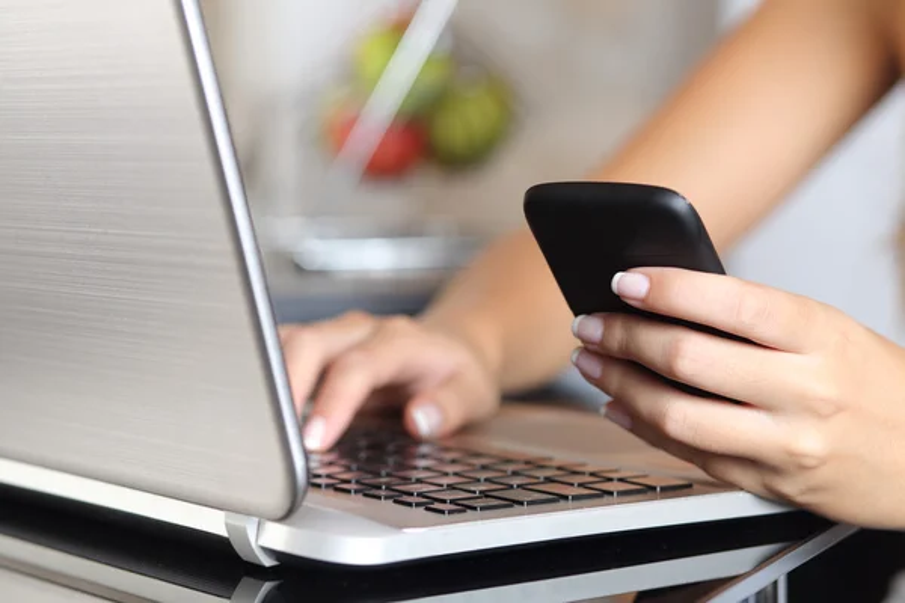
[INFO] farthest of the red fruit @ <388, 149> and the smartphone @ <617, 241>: The red fruit
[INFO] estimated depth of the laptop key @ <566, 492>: 24 inches
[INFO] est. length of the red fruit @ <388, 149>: 3 inches
